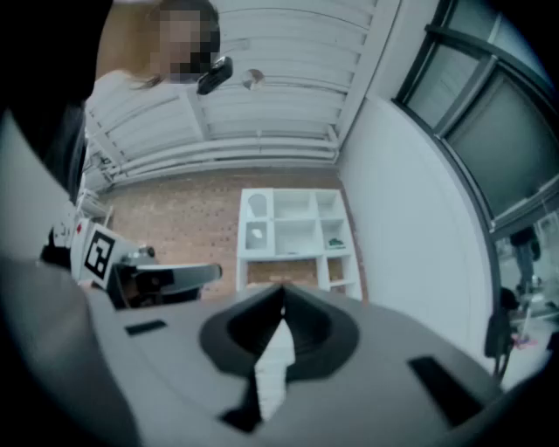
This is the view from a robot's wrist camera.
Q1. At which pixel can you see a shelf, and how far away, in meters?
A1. <296, 229>, 1.37 m

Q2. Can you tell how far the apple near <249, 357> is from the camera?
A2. Not in the image.

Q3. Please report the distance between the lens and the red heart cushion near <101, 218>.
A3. No red heart cushion in this image.

